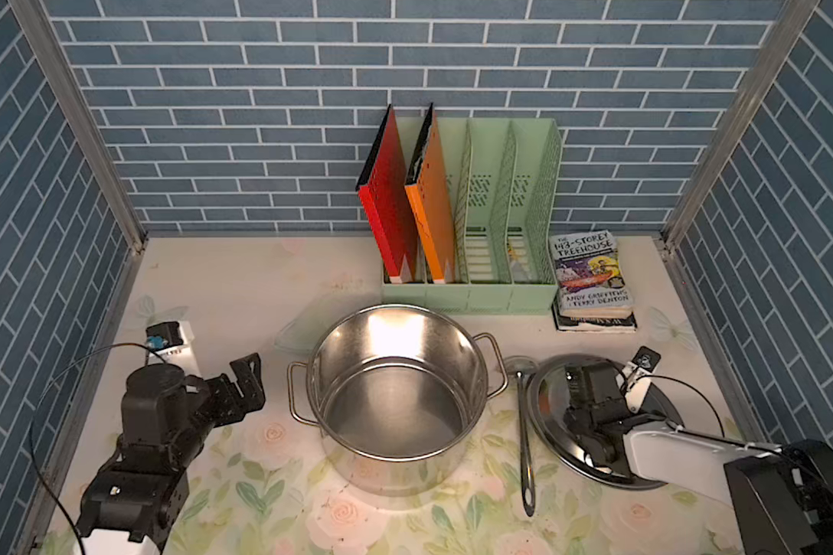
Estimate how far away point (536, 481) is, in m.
0.884
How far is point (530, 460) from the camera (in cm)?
90.0
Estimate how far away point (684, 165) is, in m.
1.138
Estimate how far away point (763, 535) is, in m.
0.462
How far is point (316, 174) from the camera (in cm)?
115.5
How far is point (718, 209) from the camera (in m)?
1.122
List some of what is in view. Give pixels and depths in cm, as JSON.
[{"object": "red file folder", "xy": [382, 185], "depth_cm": 90.2}, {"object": "dark book underneath", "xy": [628, 321], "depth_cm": 106.7}, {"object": "treehouse paperback book", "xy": [591, 285], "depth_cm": 108.7}, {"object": "orange file folder", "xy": [425, 182], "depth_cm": 90.5}]
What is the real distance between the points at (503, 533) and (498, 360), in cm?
26.1
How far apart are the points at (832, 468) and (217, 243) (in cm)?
107.3
